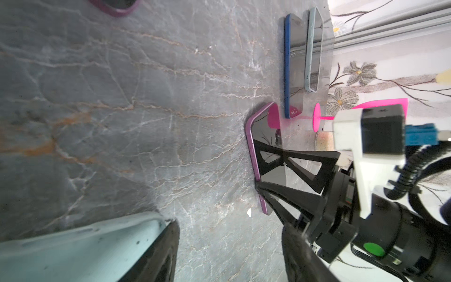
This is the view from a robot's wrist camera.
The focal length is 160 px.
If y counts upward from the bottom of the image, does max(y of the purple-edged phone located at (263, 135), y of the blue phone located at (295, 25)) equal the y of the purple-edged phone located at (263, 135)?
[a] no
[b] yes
[a]

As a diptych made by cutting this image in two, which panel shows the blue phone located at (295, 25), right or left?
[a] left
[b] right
[b]

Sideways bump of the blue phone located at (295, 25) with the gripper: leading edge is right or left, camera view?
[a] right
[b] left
[a]

